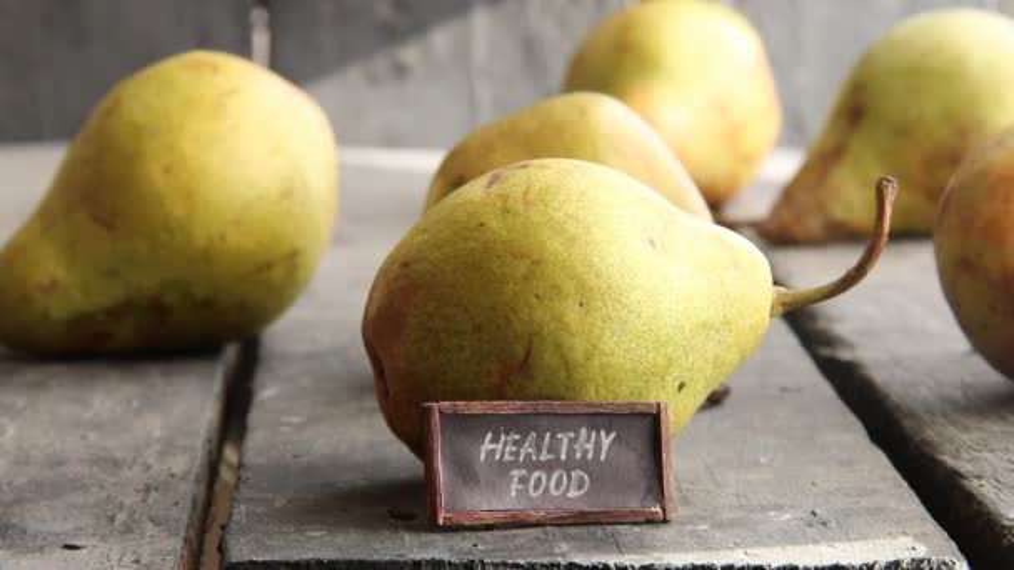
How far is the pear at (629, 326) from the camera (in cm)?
58.5
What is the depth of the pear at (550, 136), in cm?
70.7
